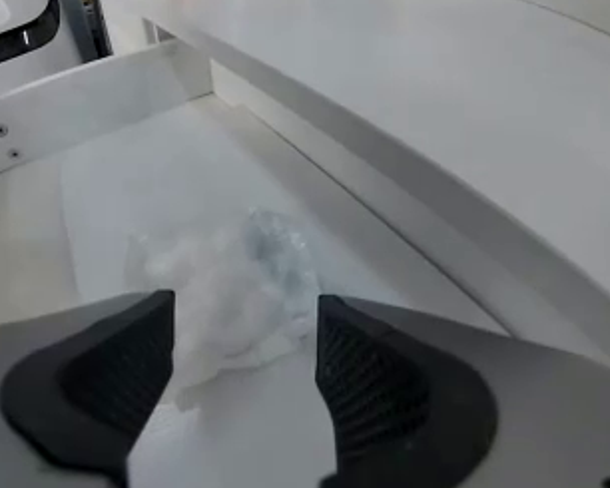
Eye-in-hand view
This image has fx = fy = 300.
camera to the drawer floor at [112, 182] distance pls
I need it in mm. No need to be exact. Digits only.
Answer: 226
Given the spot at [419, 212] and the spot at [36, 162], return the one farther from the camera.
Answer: spot at [36, 162]
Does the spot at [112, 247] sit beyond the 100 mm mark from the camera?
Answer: Yes
